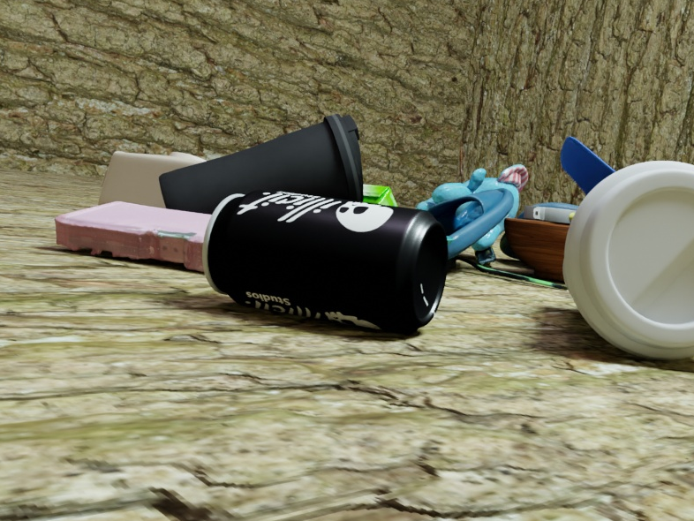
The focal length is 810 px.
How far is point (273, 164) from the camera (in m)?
0.859
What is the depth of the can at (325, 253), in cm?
53.5
